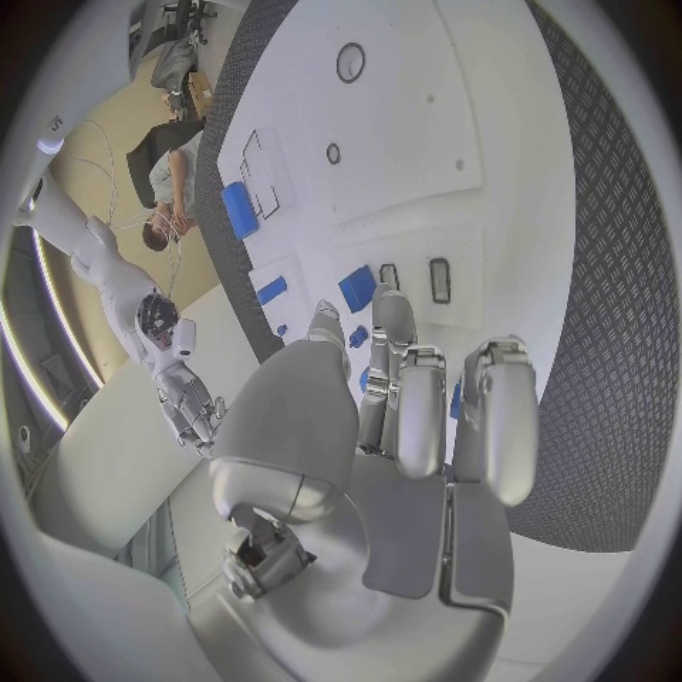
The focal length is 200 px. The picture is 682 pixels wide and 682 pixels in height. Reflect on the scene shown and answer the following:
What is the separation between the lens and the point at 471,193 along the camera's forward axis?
0.07 m

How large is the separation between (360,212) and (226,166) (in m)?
0.25

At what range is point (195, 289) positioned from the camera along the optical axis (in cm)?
108.4

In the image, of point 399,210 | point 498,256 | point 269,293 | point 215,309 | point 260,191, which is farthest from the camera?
point 215,309

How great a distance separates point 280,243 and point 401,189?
0.16 meters

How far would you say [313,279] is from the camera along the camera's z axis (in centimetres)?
19.6

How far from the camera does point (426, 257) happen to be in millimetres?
104

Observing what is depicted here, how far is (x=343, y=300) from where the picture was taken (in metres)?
0.18

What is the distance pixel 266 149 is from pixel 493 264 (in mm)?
188

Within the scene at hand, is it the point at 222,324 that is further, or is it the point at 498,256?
the point at 222,324

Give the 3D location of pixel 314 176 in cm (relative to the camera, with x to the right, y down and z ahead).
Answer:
(-2.4, -10.5, 12.9)

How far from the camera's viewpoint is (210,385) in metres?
1.21

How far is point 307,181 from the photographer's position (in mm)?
138

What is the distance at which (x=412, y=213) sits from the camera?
99mm

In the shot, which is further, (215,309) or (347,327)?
(215,309)

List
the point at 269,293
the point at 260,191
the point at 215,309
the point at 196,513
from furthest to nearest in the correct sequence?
the point at 215,309 → the point at 196,513 → the point at 269,293 → the point at 260,191

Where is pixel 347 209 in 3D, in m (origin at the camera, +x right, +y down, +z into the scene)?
(0.002, -0.075, 0.123)

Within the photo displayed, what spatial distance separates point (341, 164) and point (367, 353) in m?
0.14

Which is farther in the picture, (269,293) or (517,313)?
(269,293)

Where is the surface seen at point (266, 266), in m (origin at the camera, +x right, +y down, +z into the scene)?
(-0.104, -0.082, 0.236)

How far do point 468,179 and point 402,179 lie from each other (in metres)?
0.04

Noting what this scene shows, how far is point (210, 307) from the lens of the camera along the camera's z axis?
117.0 cm

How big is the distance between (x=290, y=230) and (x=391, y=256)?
0.12m
